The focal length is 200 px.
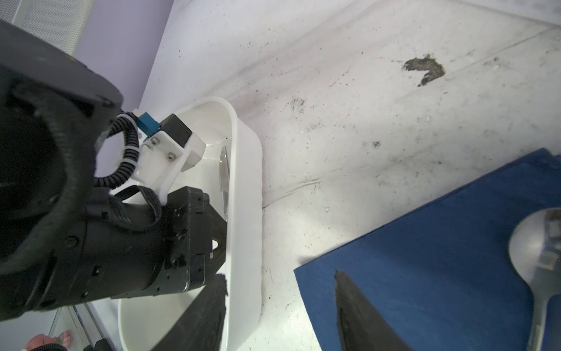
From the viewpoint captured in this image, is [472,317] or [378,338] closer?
[378,338]

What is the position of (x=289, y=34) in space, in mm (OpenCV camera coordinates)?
(16, -168, 262)

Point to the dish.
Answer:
[245, 213]

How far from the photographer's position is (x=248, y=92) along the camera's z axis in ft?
0.91

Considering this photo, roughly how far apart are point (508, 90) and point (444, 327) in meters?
0.16

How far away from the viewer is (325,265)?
17.7cm

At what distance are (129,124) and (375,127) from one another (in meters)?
0.22

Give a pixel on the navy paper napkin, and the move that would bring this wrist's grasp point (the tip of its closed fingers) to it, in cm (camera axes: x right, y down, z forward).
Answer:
(425, 258), offset (11.1, 1.1, 5.1)

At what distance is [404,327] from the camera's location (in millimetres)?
143

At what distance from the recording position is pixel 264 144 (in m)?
0.24

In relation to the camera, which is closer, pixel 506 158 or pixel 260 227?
pixel 506 158

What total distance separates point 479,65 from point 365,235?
155 millimetres

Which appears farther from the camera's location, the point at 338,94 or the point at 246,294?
the point at 338,94

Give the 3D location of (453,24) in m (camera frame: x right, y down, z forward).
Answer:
(0.152, -0.118, 0.170)

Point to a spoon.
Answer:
[540, 243]

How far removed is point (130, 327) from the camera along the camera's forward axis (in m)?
0.22

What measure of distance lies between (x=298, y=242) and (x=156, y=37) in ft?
1.82

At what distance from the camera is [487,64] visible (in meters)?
0.15

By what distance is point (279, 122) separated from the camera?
9.47 inches

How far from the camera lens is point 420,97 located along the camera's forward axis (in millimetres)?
171
